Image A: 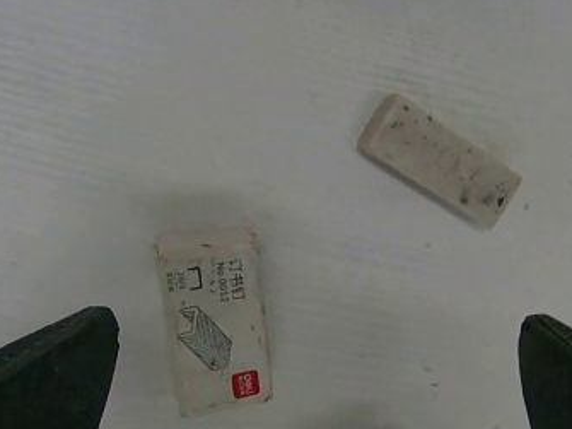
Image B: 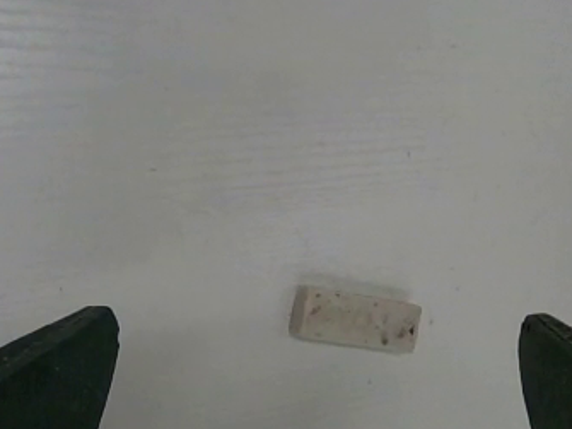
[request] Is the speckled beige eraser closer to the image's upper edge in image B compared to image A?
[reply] No
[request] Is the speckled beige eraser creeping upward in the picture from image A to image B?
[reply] No
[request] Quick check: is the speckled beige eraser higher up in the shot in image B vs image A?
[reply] No
